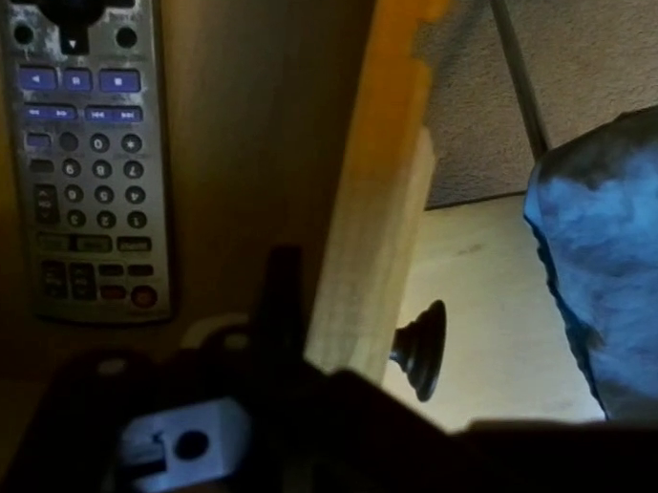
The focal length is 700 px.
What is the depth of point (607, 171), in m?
0.312
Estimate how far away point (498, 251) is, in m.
0.470
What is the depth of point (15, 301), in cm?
26.6
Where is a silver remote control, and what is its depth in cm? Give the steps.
Pixel: (82, 144)
Endpoints: (5, 80), (160, 70)
Span in the image = sqrt((160 - 5)^2 + (80 - 70)^2) = 155 px
True span: about 5.3 cm
Depth = focal length * true span / span in the image = 700 * 5.3 / 155 = 23.9 cm
